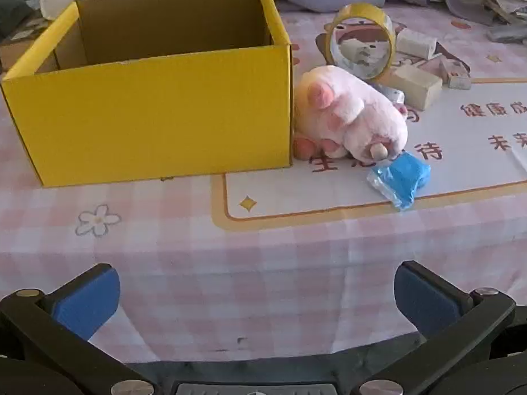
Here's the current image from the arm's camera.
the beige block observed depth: 17 inches
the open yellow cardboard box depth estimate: 13 inches
